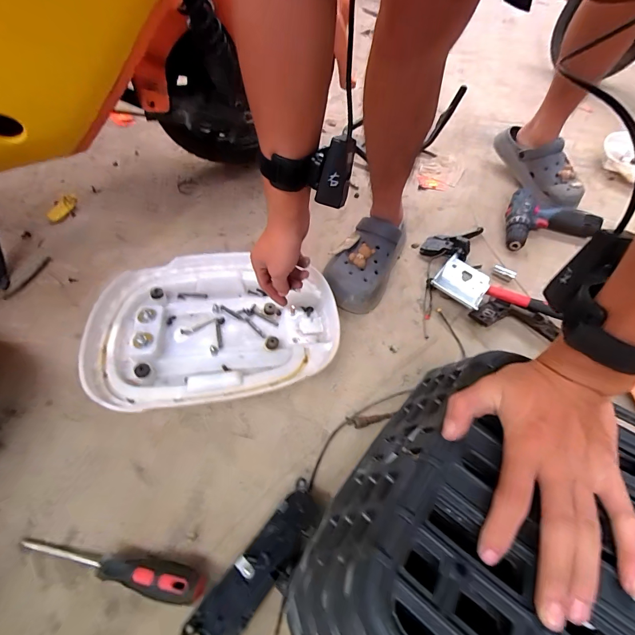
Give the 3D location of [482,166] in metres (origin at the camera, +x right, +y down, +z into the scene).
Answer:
(0.457, -0.418, 0.941)

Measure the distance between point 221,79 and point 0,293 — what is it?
1.641 feet

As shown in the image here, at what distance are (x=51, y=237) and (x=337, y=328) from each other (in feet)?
1.922

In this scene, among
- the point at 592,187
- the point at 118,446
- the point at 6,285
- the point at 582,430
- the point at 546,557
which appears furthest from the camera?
the point at 592,187

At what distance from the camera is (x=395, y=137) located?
1.451 feet

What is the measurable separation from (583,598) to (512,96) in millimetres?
1620

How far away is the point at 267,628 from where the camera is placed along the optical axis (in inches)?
13.50

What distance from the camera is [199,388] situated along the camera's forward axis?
453mm

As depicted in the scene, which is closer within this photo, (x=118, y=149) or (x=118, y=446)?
(x=118, y=446)

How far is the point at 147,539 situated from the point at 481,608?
0.333 m

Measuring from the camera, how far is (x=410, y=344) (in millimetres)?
566

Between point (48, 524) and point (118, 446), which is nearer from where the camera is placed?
point (48, 524)

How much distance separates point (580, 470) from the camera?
9.24 inches

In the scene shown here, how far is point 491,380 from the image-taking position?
27.5 cm

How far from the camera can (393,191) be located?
55.8 centimetres

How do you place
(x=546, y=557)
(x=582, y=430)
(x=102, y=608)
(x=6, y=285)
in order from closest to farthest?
(x=546, y=557), (x=582, y=430), (x=102, y=608), (x=6, y=285)

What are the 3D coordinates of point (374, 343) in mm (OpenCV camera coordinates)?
(95, 43, 560)

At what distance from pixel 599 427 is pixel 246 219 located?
0.663m

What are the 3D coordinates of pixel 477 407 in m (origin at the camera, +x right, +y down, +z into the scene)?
(0.122, 0.069, 0.260)

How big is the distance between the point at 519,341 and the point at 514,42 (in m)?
1.665

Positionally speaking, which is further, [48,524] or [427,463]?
[48,524]

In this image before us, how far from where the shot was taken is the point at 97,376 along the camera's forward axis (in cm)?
46.3

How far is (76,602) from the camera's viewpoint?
335 millimetres
